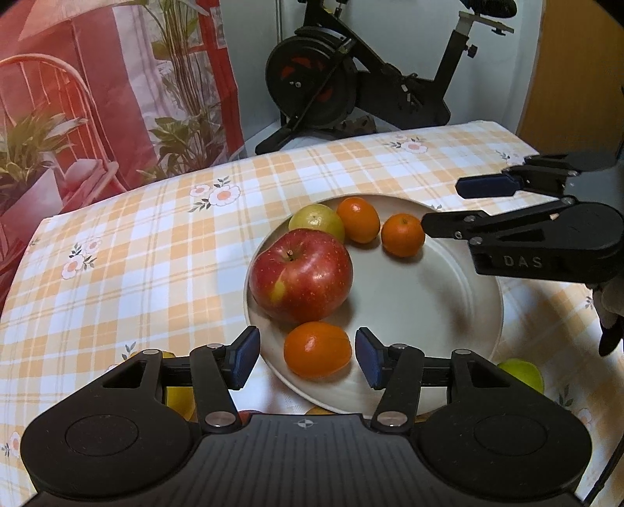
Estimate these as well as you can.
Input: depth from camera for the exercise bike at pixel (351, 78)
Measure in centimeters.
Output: 101.6 centimeters
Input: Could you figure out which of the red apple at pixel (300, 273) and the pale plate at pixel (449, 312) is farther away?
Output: The pale plate
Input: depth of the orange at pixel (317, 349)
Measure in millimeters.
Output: 169 millimeters
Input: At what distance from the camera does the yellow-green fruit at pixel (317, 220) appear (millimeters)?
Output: 221 millimeters
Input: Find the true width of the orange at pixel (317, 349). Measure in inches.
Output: 1.7 inches
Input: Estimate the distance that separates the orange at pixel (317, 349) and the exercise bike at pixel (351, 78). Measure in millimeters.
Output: 1188 millimeters
